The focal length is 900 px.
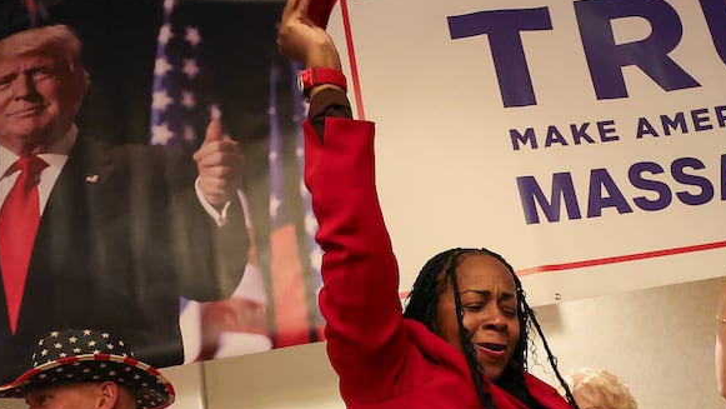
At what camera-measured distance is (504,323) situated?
1644 millimetres

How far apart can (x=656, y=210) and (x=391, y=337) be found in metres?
1.66

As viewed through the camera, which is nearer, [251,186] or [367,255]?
[367,255]

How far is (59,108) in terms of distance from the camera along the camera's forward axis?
317 cm

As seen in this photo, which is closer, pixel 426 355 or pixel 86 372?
pixel 426 355

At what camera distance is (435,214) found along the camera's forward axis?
2850 mm

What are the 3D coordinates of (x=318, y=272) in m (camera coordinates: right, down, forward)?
(-0.13, 0.21, 2.88)

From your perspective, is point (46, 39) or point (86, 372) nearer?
point (86, 372)

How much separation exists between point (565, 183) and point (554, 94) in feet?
1.08

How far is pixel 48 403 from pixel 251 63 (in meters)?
1.41

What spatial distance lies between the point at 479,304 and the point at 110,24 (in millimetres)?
2074

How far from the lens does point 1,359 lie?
287cm

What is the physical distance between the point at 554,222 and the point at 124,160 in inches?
54.2

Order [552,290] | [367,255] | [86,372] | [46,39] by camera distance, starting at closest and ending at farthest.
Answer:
[367,255] < [86,372] < [552,290] < [46,39]

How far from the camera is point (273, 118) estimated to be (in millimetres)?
3084

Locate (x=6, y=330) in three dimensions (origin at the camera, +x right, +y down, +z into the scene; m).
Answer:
(-1.02, 0.38, 2.90)

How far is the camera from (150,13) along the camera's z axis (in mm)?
3280

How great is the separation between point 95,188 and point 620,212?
1.65m

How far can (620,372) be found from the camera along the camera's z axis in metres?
3.67

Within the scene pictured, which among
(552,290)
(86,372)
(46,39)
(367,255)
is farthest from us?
(46,39)

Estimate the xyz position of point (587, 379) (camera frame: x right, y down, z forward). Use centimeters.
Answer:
(70, 54, 271)

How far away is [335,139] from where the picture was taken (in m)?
1.40

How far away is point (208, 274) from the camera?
2.90 metres
